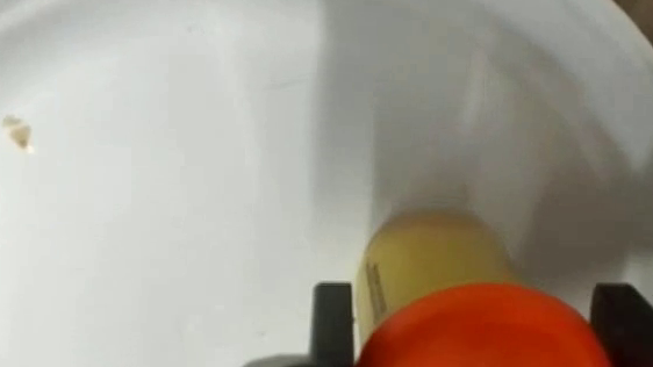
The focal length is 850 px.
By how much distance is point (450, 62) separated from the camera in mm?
175

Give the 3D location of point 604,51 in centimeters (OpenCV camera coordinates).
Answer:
(5.4, -2.5, 16.6)

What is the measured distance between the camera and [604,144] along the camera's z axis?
0.580 feet

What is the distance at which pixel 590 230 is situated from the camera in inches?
7.50

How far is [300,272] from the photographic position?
20.4cm

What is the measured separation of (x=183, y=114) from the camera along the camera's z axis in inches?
7.28

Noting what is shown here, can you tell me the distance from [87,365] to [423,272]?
96mm

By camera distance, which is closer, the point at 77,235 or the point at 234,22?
the point at 234,22

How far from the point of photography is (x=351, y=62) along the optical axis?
0.180 metres

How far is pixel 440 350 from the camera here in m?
0.145

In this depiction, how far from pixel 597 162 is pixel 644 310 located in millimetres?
41

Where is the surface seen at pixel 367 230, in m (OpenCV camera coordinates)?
(0.010, 0.011, 0.200)

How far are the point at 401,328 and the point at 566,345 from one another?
0.028m

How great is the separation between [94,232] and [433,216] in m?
0.078

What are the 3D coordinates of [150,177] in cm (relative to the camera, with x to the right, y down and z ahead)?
(-3.9, -0.1, 19.1)

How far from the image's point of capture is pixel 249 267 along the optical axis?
20.3 centimetres

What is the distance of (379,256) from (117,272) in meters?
0.063

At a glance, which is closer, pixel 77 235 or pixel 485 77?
pixel 485 77

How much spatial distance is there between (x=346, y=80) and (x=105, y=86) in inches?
2.02

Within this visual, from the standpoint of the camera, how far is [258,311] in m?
0.208
